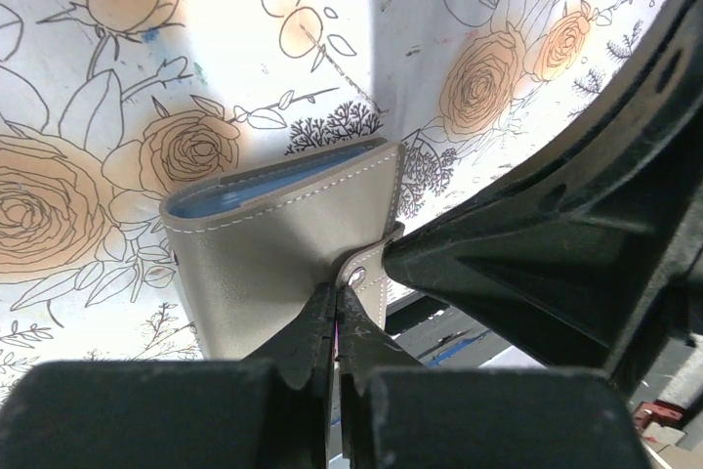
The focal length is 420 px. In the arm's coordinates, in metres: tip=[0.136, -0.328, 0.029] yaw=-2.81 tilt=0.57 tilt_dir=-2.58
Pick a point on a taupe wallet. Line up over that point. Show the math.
Taupe wallet: at (282, 227)
Going straight down, the gripper lands at: (308, 258)
Offset right in the picture ~ -0.015 m
Offset up in the picture ~ 0.036 m
Picture right, in the arm's axes = (cos(yaw), sin(yaw)) = (cos(-2.81), sin(-2.81)) = (-0.946, -0.326)
Picture up, in the arm's axes = (-sin(yaw), cos(yaw)) = (0.326, -0.946)
Move = offset right * picture right + offset up * picture up = -0.015 * (-0.946, -0.326) + 0.036 * (0.326, -0.946) = (0.026, -0.029) m
New position = tip + move = (0.136, -0.328) + (0.026, -0.029) = (0.162, -0.357) m
Distance to move = sqrt(0.026**2 + (-0.029)**2) = 0.039 m
Lined up to begin with (within 0.02 m)? 0.039 >= 0.02, so no
